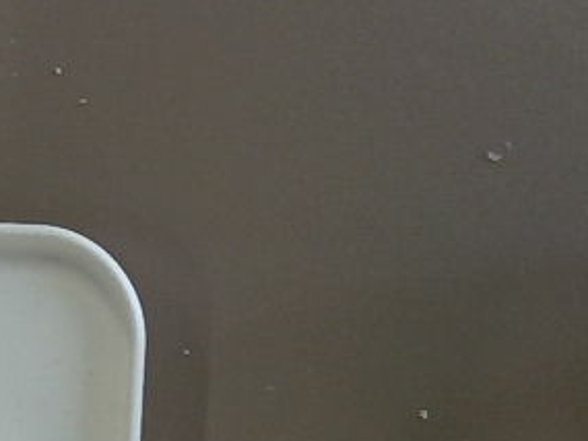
### Estimate how far from the lens the surface at (95,178) is.
30 cm.

### Estimate how far from the lens the surface at (155,380) is.
29 cm.

### Estimate how far from the lens the surface at (244,209) is.
29 cm.

### Estimate how far from the lens the surface at (308,357) is.
29 cm.

### Estimate how far from the lens the surface at (393,238) is.
29 cm.

### Estimate how far from the lens the surface at (364,256) is.
29 cm.

### So how far away from us is the surface at (73,285) in this picture?
29 cm.

